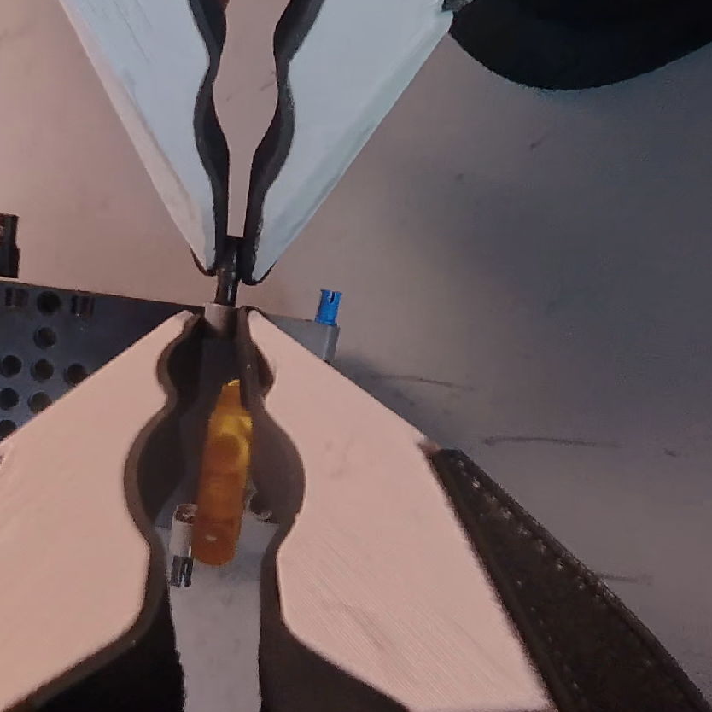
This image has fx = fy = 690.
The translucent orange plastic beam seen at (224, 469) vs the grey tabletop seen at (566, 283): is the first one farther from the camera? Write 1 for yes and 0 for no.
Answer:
0
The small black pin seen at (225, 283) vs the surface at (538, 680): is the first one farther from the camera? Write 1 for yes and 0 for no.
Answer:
1
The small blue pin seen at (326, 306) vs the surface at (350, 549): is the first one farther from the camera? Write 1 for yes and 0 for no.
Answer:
1
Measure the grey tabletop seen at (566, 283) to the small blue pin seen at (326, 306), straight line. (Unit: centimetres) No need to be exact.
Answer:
9 cm
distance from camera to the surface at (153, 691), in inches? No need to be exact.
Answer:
3 in
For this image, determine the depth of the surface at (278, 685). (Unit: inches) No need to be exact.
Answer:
3 in
